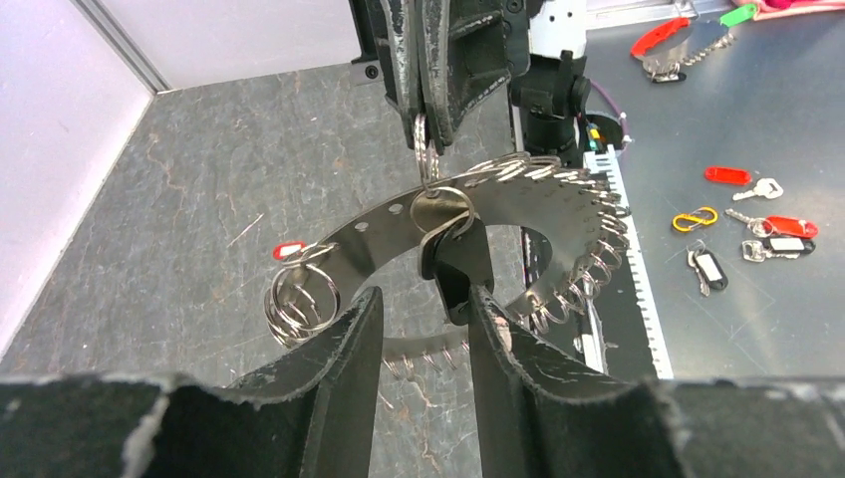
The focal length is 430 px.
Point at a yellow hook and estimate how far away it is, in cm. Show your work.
Position in the image: (695, 216)
Opposite edges: (672, 226), (717, 213)
Span in the image = √((717 − 672)² + (226 − 213)²) = 47 px
Real span ≈ 5.7 cm
Depth = focal length × real span ÷ span in the image = 430 × 5.7 ÷ 47 = 52.1 cm
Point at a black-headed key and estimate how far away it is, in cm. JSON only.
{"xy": [453, 274], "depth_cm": 15.9}
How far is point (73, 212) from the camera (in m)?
0.708
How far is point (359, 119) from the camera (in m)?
0.712
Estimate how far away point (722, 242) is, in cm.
47.8
